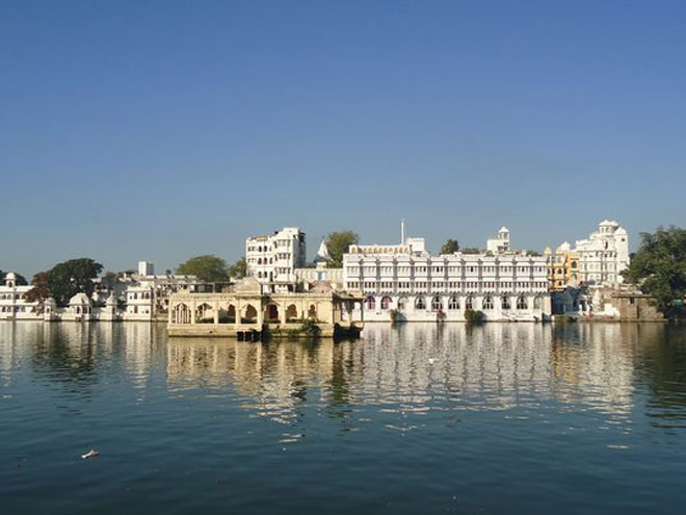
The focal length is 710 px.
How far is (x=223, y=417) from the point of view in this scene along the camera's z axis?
29753 mm

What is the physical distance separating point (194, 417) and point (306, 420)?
4.76m

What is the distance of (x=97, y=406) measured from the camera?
106ft

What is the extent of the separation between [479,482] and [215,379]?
24704 mm

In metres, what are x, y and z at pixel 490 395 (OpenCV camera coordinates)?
(7.37, 6.95, 35.73)

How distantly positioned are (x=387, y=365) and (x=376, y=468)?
2805 centimetres

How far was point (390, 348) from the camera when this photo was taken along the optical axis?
2597 inches

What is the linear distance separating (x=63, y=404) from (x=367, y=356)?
2870 centimetres

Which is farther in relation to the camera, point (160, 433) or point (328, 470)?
point (160, 433)

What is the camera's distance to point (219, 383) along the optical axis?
133 ft

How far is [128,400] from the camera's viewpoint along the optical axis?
3429 cm

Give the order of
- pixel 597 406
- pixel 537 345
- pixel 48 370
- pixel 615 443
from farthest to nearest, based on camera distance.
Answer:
1. pixel 537 345
2. pixel 48 370
3. pixel 597 406
4. pixel 615 443

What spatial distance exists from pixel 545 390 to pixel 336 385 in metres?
11.2

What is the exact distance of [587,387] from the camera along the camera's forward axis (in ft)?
127

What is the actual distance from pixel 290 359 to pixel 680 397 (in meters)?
28.0

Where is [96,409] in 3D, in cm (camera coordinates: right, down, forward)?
(-1120, 689, 3164)

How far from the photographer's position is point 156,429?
27.4 metres

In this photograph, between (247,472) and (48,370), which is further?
(48,370)

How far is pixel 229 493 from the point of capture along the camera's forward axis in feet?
63.2

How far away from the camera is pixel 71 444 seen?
2469 cm

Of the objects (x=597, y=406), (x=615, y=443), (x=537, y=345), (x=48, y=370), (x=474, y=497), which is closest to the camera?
(x=474, y=497)

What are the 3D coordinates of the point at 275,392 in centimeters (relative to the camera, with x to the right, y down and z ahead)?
(-351, 707, 3680)

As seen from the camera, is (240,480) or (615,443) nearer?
(240,480)
